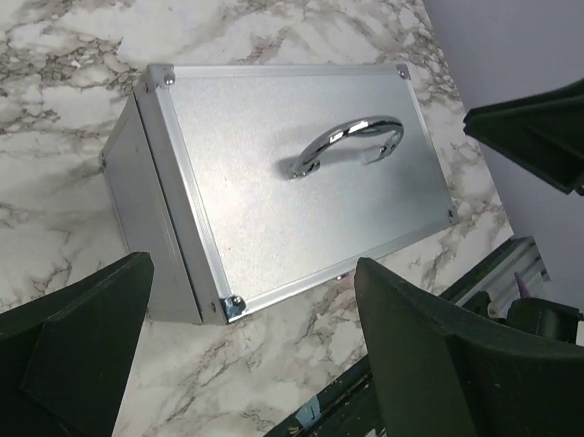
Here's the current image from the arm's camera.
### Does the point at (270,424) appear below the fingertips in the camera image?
Yes.

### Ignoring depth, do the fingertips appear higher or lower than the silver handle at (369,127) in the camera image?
The fingertips are lower in the camera image.

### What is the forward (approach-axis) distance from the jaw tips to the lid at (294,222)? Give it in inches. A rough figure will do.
Approximately 3 inches.

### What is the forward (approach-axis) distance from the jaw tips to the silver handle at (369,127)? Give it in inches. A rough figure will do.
Approximately 5 inches.

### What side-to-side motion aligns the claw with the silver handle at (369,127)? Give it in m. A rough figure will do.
Approximately 0.07 meters to the right.

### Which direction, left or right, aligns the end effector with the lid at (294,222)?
Looks like right.

